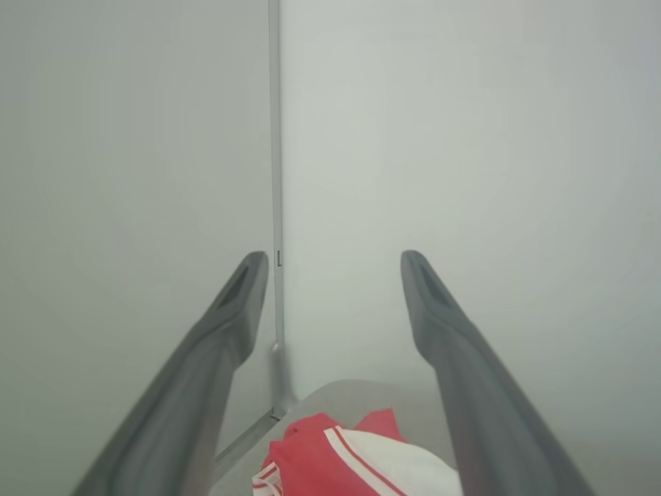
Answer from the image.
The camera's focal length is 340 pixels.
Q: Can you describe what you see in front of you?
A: I see my two grey gripper fingers reaching forward, with a crumpled red and white piece of fabric between them at the bottom of the view. It sits on a rounded grey surface. Behind it are plain, pale grey-white panels with a vertical seam between them.
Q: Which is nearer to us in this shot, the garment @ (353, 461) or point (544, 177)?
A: the garment @ (353, 461)
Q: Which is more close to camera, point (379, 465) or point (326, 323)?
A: point (379, 465)
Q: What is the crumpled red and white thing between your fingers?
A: A piece of clothing or fabric
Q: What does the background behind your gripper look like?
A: Plain pale grey-white panels
